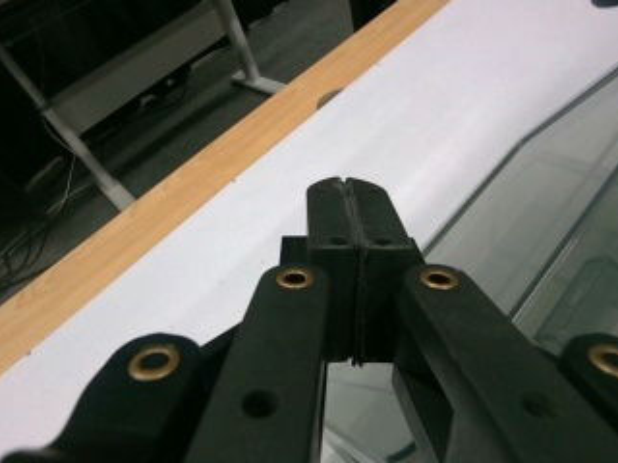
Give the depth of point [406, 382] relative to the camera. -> 8.0 cm
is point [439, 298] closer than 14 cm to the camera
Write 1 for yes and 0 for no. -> 1
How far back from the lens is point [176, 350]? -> 6.5 cm
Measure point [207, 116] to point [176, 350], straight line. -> 183.5 cm
